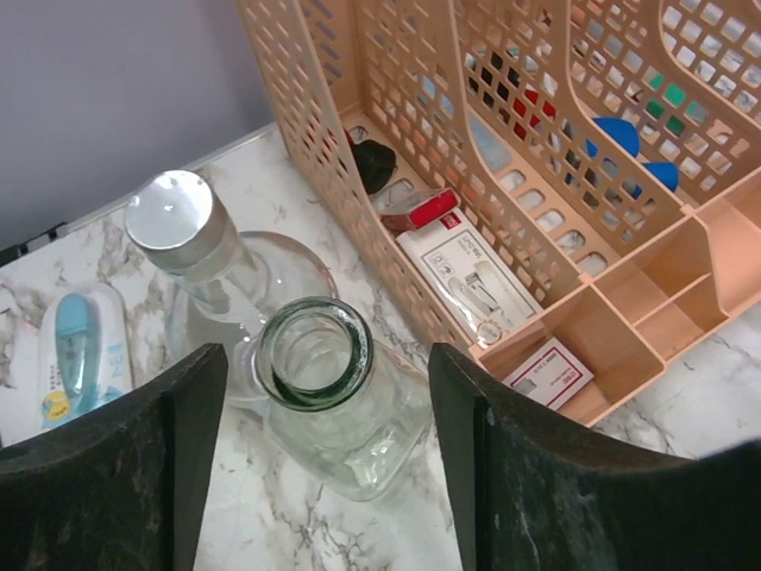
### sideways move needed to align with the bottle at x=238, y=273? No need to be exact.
4 centimeters left

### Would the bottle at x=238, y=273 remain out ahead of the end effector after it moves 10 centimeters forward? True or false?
false

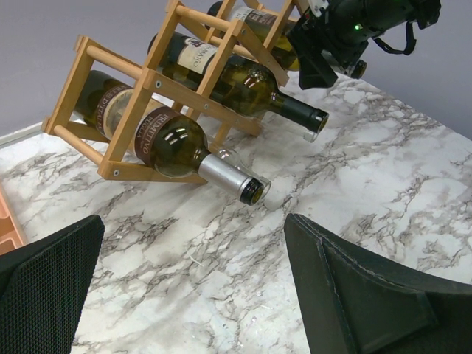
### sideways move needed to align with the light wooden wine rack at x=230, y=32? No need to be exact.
4 centimeters right

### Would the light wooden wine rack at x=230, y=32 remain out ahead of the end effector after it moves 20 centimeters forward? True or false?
true

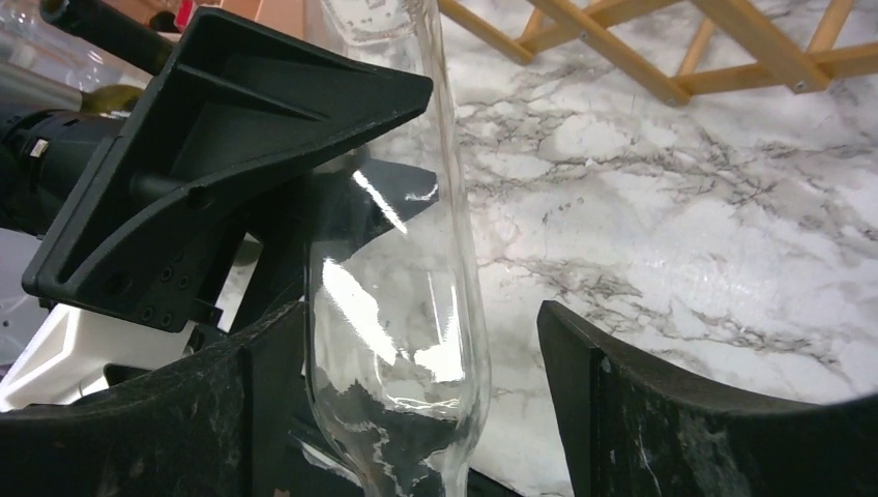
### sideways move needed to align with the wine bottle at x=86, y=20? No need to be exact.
21 centimeters left

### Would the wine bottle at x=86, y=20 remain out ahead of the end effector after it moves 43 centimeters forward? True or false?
false

